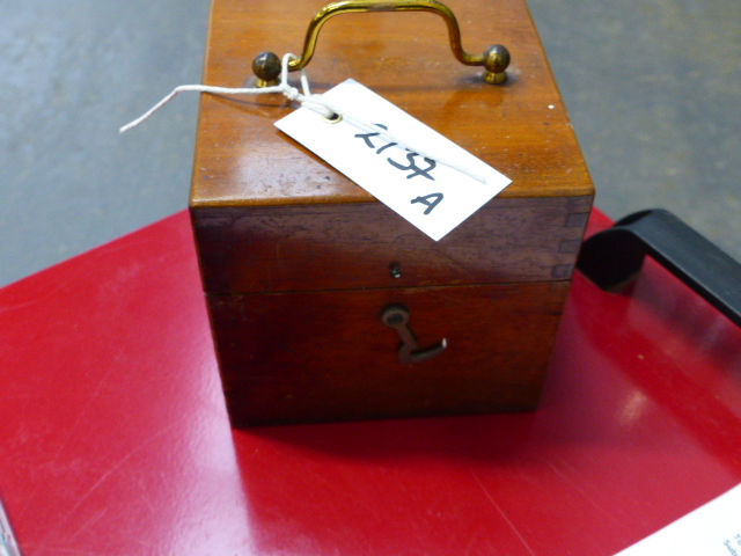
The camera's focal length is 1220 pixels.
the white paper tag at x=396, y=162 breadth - 34 mm
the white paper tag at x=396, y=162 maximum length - 80 mm
